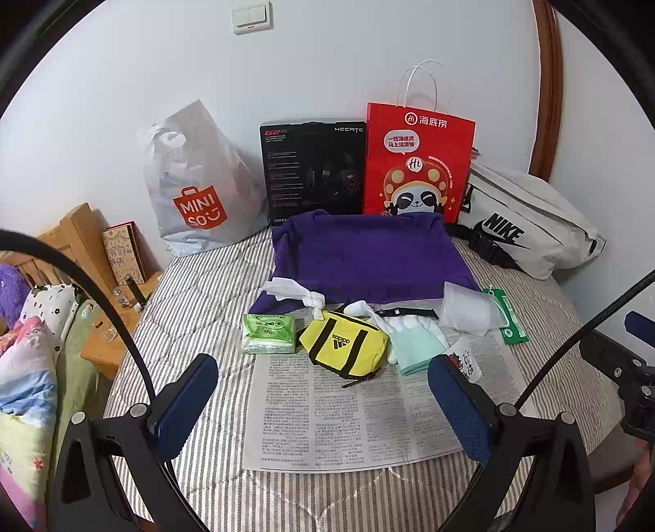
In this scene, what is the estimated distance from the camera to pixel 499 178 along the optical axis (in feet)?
1.311

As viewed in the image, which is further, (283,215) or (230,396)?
(283,215)

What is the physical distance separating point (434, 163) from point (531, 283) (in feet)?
1.105

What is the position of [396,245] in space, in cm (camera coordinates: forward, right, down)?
(48.7, 14.8, -7.8)

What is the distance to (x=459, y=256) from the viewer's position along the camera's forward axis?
413mm

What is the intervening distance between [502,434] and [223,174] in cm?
47.4

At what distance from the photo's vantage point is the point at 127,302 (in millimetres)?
603

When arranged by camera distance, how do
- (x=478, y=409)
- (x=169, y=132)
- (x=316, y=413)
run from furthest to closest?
(x=169, y=132), (x=316, y=413), (x=478, y=409)

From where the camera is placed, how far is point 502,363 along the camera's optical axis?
28.2 centimetres

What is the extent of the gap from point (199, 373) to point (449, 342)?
334 mm

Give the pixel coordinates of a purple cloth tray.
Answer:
(364, 250)

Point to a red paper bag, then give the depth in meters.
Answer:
[418,164], 0.446 meters

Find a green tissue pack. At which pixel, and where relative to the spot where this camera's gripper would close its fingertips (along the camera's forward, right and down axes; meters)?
(268, 334), offset (0.188, -0.071, 0.031)

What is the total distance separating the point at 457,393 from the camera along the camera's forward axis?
78 millimetres

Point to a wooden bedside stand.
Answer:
(104, 350)

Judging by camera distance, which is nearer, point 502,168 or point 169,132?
point 169,132

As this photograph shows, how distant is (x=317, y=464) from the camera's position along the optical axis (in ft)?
0.697

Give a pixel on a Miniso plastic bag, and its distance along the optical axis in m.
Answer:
(197, 188), 0.372 m

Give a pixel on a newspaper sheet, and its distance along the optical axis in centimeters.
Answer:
[348,418], 25.3 centimeters

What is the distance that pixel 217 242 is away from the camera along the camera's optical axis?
0.499 meters

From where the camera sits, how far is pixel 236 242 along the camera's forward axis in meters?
0.519

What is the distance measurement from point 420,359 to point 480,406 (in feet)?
0.778

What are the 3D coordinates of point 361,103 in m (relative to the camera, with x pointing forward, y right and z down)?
(0.444, 0.084, -0.398)
